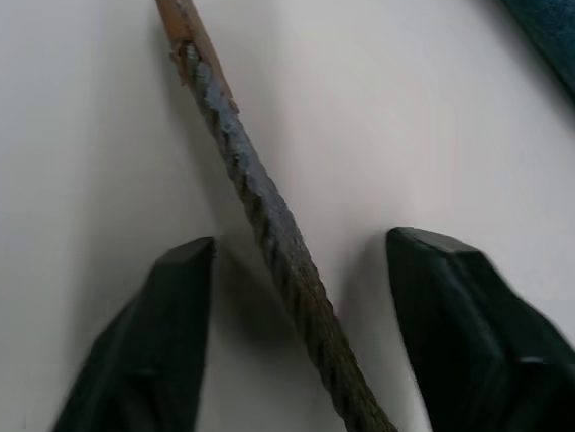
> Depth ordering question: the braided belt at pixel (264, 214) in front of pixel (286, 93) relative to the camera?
yes
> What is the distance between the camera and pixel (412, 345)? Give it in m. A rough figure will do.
0.08 metres
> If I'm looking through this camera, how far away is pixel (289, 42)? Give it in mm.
112 millimetres
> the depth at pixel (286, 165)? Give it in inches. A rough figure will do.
4 inches
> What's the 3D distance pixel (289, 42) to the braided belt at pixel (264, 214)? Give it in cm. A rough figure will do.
6 centimetres
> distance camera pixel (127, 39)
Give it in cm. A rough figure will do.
10 centimetres
